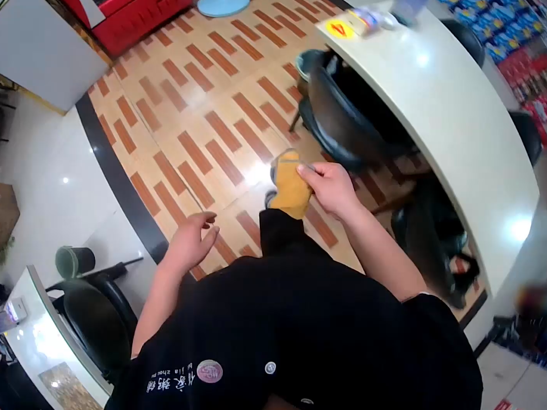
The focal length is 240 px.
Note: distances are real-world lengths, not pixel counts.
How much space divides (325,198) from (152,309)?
0.353 m

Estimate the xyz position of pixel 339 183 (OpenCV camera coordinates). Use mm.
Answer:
(104, -33, 362)

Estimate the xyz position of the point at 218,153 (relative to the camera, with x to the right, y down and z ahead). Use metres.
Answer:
(-0.317, -0.295, 1.325)

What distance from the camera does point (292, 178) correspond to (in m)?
0.387

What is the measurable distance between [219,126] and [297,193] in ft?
3.597

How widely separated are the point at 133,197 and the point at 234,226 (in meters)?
1.316

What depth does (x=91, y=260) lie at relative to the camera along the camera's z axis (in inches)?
50.75

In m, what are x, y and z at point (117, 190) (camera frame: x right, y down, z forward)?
(-1.679, -0.158, 2.179)

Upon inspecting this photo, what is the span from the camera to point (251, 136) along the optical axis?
1339 millimetres

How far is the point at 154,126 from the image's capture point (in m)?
1.366

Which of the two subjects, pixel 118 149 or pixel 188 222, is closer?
pixel 188 222

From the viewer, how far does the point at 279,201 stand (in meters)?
0.413

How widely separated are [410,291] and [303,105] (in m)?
0.872

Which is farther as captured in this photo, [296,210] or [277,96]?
[277,96]

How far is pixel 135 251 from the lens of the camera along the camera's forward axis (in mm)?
1304

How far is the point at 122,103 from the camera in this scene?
136.7 centimetres

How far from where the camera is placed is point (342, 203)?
357mm

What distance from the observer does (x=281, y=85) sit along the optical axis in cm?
135.5

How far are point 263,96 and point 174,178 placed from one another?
29.10 inches

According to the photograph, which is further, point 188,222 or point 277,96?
point 277,96

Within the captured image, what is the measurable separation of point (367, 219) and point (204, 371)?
0.977 feet
